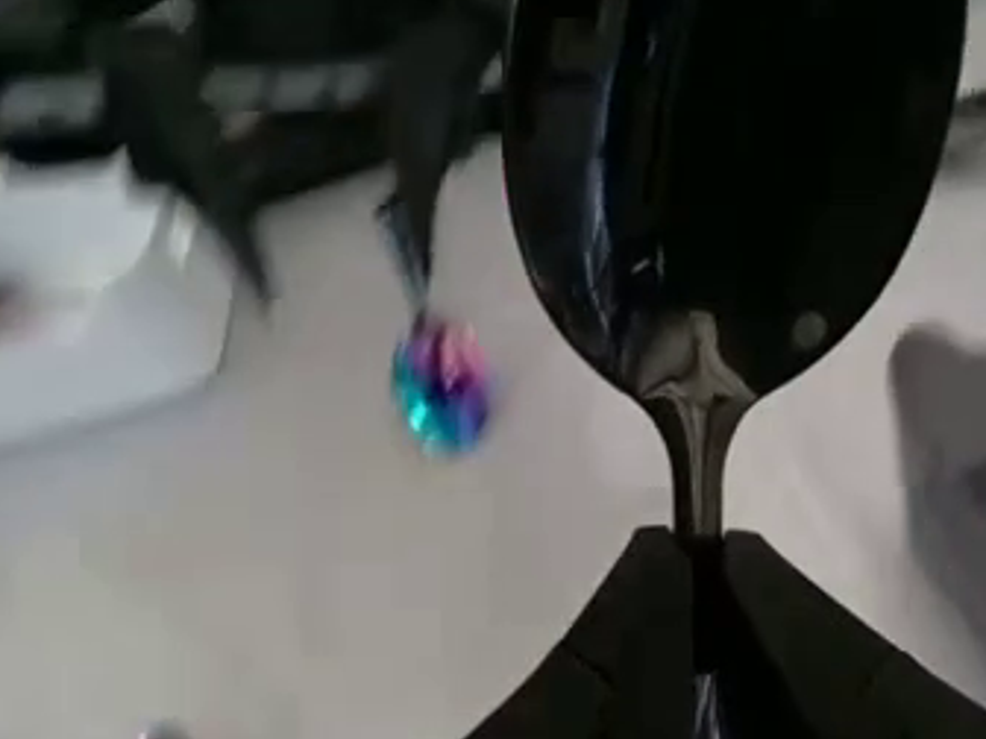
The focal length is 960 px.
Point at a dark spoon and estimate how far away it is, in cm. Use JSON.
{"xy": [735, 54], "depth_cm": 10.4}
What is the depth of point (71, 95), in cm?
27.9
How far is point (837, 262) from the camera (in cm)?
11.5
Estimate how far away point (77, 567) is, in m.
0.418
